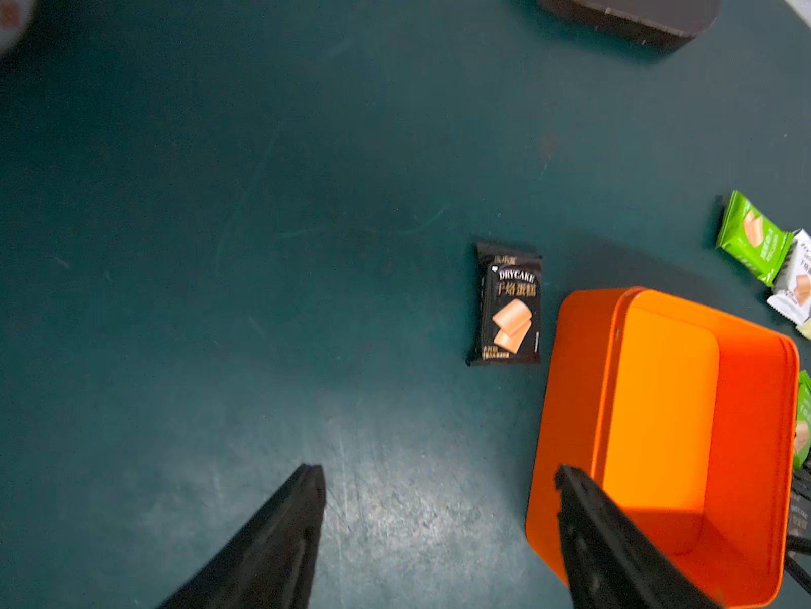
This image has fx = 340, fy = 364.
Prompt: To get my fingers lined up with the white packet at 799,277, which way and how far do I move sideways?
Options: left 0.356 meters | right 0.356 meters
Response: right 0.356 meters

Prompt: Gripper needs to go left or right to reach the small black packet at 508,333?
Options: right | left
Response: right

Prompt: Would the orange storage box at 670,404 remain out ahead of the end effector after it moves 0.078 meters forward?
Options: No | Yes
Response: Yes

Prompt: If the hand keeps moving straight where it points, how far until the fingertips are level with the white packet at 799,277?
Options: 0.505 meters | 0.121 meters | 0.247 meters | 1.031 meters
Response: 0.247 meters

